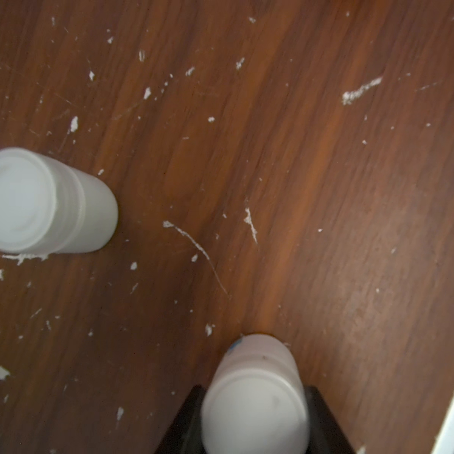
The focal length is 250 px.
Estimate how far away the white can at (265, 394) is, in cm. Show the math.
Actual size ≈ 3.0 cm
Edges: (206, 394), (304, 394)
Apparent size = 304 - 206 = 98 px
Distance = focal length · actual size / apparent size = 250 · 3.0 / 98 = 7.7 cm
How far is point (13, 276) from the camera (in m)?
0.124
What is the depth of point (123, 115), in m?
0.119
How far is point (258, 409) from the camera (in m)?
0.073
